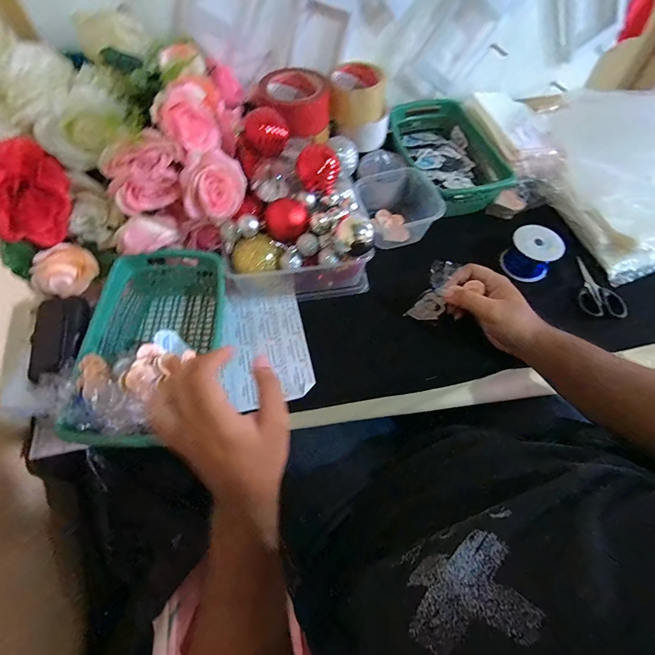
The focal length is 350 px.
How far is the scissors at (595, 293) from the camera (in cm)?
50.4
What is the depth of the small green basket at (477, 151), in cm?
60.1
